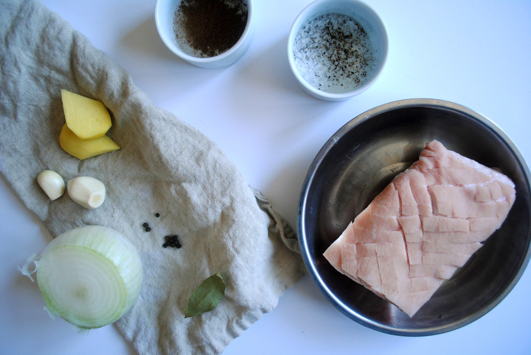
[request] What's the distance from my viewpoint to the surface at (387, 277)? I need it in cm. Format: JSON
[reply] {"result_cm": 28.0}
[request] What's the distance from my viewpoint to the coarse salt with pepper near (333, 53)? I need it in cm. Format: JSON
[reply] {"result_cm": 30.7}
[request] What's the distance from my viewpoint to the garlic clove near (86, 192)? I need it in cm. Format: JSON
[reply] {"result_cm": 30.0}
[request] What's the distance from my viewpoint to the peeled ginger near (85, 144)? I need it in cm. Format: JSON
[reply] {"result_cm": 30.2}
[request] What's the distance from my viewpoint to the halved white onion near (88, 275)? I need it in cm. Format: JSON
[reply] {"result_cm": 28.3}
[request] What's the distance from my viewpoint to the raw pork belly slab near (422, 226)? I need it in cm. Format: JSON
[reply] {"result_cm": 28.1}
